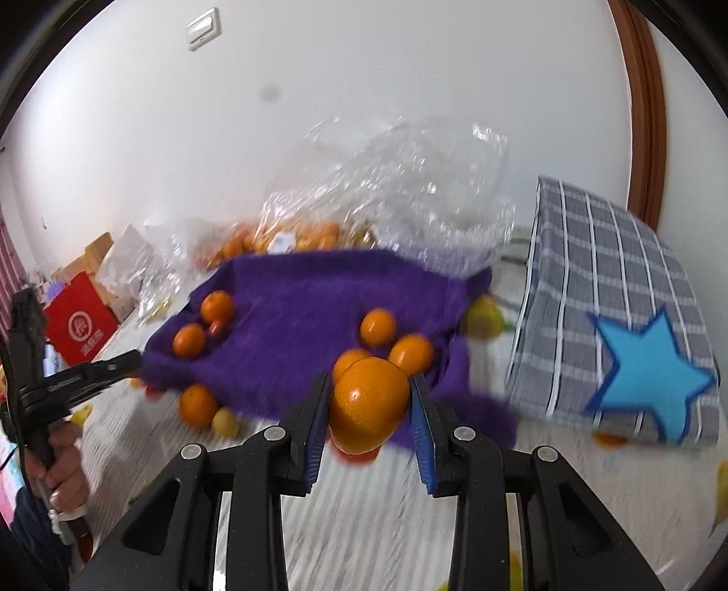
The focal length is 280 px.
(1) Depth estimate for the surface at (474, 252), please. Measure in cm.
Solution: It's about 27.0 centimeters away.
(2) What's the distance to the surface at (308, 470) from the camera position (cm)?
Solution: Close to 6.7 centimeters.
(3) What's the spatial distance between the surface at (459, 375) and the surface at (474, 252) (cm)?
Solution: Roughly 14.6 centimeters in a straight line.
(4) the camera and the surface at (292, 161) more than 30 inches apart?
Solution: No
